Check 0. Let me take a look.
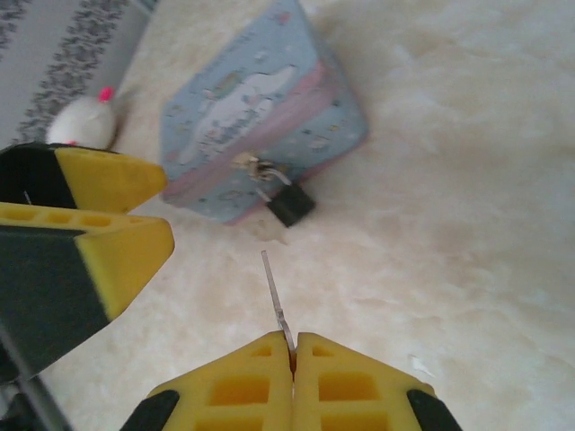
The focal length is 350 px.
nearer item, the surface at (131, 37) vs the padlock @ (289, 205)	padlock @ (289, 205)
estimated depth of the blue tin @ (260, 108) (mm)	263
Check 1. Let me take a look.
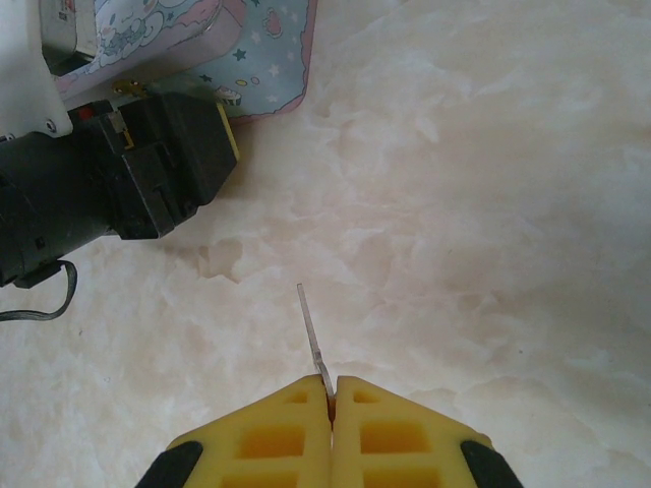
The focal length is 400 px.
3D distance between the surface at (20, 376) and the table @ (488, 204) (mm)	404
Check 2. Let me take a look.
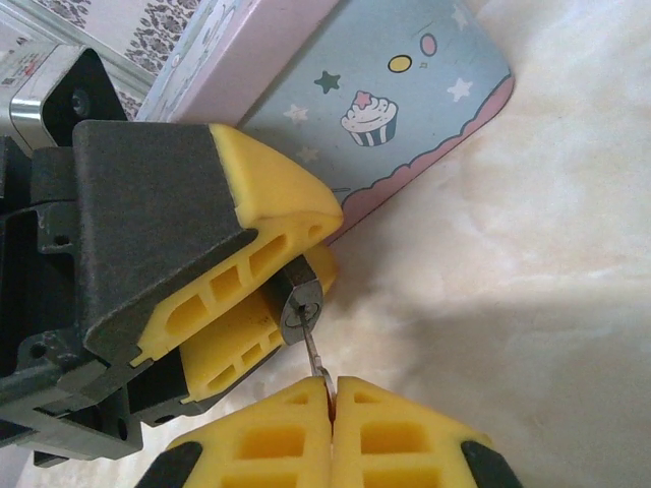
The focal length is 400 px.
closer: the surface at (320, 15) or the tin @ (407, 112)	surface at (320, 15)
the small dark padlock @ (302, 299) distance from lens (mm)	109
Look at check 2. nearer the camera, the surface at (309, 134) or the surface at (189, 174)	surface at (189, 174)
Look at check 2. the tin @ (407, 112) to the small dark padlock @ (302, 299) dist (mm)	62
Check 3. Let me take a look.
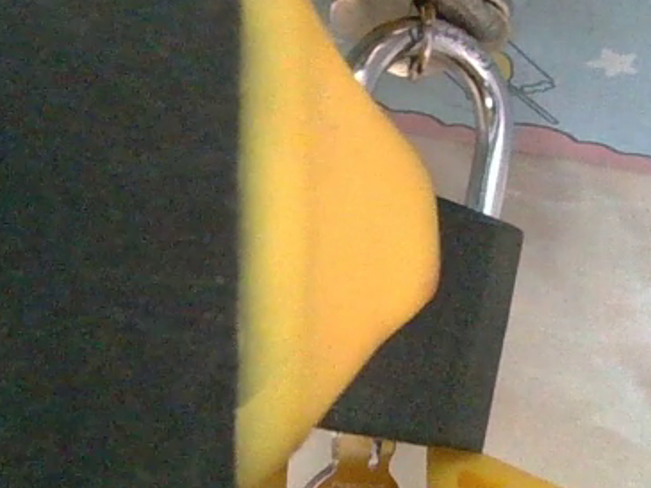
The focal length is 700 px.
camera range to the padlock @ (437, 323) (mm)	82
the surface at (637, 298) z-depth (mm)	122
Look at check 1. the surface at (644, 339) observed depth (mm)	134
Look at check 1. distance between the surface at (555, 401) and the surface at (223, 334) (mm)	170
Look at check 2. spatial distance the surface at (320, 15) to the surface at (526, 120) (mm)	64
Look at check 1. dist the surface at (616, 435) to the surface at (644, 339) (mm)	33
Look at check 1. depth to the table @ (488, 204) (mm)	172
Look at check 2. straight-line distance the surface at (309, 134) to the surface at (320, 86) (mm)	15
